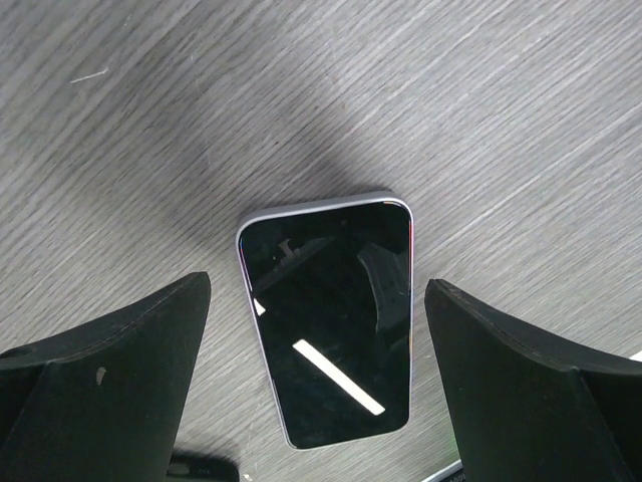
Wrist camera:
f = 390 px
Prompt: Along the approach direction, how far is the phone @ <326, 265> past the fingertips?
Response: It's 1.6 cm.

